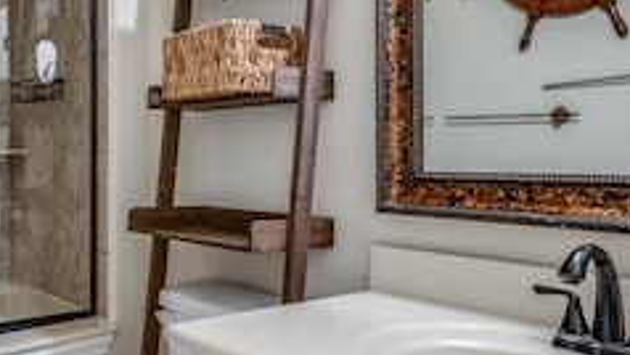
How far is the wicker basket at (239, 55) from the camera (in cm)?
158.3
